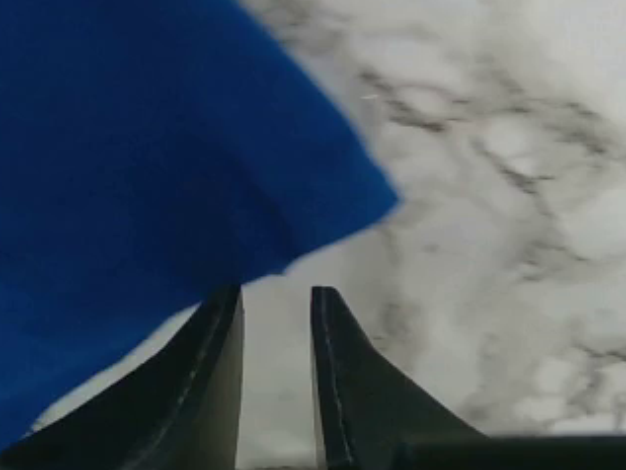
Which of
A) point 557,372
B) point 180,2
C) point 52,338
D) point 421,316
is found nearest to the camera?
point 180,2

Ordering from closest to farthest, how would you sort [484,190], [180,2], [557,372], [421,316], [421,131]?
[180,2] → [421,131] → [484,190] → [421,316] → [557,372]

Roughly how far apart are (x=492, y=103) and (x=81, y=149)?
0.324 ft

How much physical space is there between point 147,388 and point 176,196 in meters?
0.06

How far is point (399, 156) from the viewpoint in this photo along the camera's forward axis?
185 millimetres

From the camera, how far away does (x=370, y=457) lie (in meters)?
0.07

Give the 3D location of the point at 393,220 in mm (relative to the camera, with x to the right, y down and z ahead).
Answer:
(21, -4, 198)

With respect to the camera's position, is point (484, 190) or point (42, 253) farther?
point (484, 190)

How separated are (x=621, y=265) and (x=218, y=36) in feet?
0.55

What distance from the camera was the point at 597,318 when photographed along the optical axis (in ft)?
0.88

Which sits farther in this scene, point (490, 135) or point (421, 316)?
point (421, 316)

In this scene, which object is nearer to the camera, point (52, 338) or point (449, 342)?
point (52, 338)

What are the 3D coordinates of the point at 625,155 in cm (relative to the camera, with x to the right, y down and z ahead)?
(8.8, -2.3, 21.9)

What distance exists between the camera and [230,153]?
15.2 centimetres

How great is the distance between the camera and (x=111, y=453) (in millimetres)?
75

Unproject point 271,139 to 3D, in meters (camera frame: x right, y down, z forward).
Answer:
(-0.008, -0.019, 0.155)

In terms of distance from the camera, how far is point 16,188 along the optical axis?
13.8 cm

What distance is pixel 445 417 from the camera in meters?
0.09

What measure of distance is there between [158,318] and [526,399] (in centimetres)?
16.4

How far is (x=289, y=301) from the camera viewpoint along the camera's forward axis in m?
0.20

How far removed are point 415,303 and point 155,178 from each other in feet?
0.33

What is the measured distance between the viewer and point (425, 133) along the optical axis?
0.18 meters

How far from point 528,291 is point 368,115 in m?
0.10
